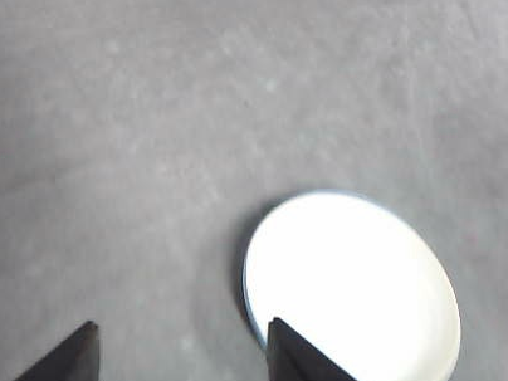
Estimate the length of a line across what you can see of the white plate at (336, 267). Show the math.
True size ≈ 20.6 cm
Edges: (250, 240), (460, 342)
Apparent size = √((460 - 250)² + (342 - 240)²) = 233 px
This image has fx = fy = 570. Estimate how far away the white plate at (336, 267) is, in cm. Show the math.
Distance = focal length × true size / apparent size = 570 × 20.6 / 233 = 50.4 cm
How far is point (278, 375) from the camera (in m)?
0.11
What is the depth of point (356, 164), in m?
0.62
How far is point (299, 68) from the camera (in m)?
0.66
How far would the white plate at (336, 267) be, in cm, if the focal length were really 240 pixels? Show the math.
Distance = focal length × true size / apparent size = 240 × 20.6 / 233 = 21.2 cm
